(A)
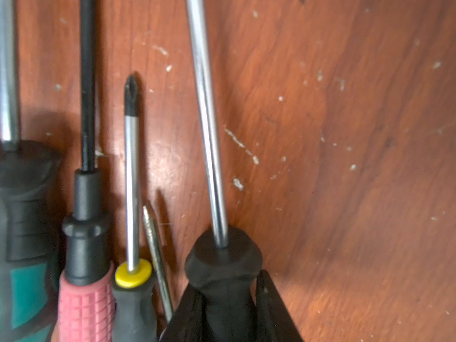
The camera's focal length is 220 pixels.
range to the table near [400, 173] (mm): 85
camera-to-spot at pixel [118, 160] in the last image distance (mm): 86
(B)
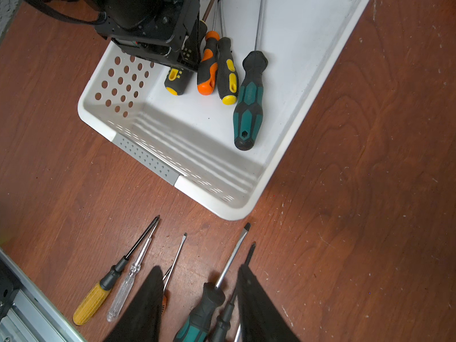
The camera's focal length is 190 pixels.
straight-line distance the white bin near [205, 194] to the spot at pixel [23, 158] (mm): 371
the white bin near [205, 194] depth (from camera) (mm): 156
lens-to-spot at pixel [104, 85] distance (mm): 205
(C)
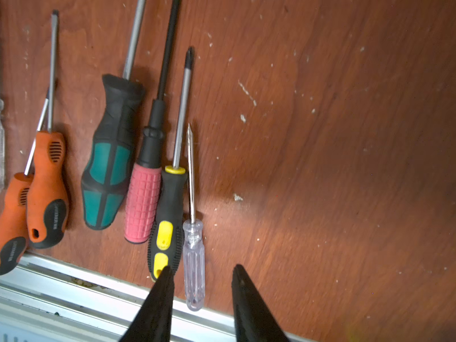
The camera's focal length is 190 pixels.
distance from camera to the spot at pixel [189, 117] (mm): 132
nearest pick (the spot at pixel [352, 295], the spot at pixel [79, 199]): spot at pixel [79, 199]
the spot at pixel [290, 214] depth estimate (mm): 156
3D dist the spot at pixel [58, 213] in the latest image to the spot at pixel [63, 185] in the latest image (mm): 20
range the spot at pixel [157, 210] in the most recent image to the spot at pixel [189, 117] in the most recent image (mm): 67
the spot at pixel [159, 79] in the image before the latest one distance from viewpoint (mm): 267
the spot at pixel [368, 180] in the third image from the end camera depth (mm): 86
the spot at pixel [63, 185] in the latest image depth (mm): 134
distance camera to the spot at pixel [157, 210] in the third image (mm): 135
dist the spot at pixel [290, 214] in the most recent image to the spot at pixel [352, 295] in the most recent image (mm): 91
